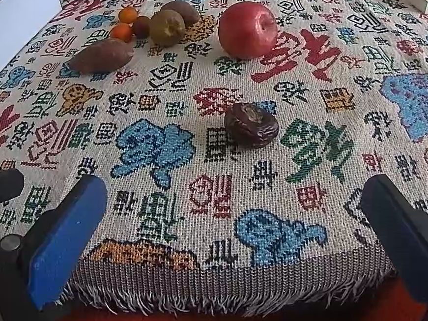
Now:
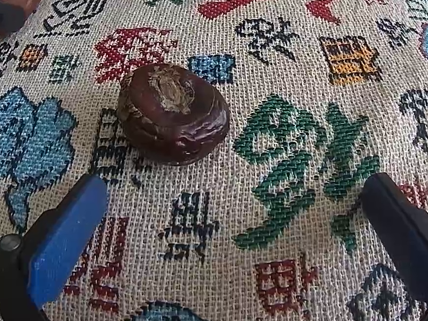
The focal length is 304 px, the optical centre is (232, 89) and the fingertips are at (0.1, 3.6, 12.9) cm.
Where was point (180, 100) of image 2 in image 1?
[256, 117]
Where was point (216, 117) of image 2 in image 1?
[273, 125]
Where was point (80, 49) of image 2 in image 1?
[183, 99]
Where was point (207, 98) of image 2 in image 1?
[268, 116]
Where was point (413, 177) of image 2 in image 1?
[373, 151]
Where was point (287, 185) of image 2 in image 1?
[308, 156]
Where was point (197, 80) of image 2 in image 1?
[262, 110]
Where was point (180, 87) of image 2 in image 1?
[255, 112]
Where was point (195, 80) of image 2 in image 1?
[261, 110]
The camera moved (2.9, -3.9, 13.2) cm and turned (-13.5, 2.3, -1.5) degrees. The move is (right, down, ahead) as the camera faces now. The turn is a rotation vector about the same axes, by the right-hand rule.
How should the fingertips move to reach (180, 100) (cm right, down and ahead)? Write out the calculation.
In image 1: (256, 117)
Lens distortion: small
With the camera's turn undone = (256, 117) rotated by (13.5, -2.3, 1.5) degrees = (244, 45)
Disparity in x = 244 - 180 = 64 px
Pixels from centre = 244 - 232 = 12 px
Depth = (focal length × move right - pixels from centre × move ahead) / disparity = (304 × 2.9 - 12 × 13.2) / 64 = (881.6 - 158.4) / 64 = 723.2 / 64 = 11.3 cm
Right of the camera = (x - centre x) × depth / focal length = (180 - 232) × 11.3 / 304 = -1.9 cm
Down from the camera = (y - centre y) × depth / focal length = (100 - 89) × 11.3 / 304 = 0.4 cm
From the fingertips = (right, down, depth) - fingertips = (-1.9, 0.4, 11.3) - (0.1, 3.6, 12.9) = (-2.0, -3.2, -1.6) cm
Between the fingers? no
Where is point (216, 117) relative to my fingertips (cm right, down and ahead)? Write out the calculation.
In image 1: (273, 125)
Lens distortion: small
With the camera's turn undone = (273, 125) rotated by (13.5, -2.3, 1.5) degrees = (261, 54)
Disparity in y = 54 - 117 = -63 px
Pixels from centre = 54 - 89 = -35 px
Depth = (focal length × move down - pixels from centre × move ahead) / disparity = (304 × (-3.9) - (-35) × 13.2) / (-63) = (-1185.6 - (-462)) / (-63) = -723.6 / (-63) = 11.5 cm
Right of the camera = (x - centre x) × depth / focal length = (216 - 232) × 11.5 / 304 = -0.6 cm
Down from the camera = (y - centre y) × depth / focal length = (117 - 89) × 11.5 / 304 = 1.1 cm
From the fingertips = (right, down, depth) - fingertips = (-0.6, 1.1, 11.5) - (0.1, 3.6, 12.9) = (-0.7, -2.5, -1.4) cm
Between the fingers? no
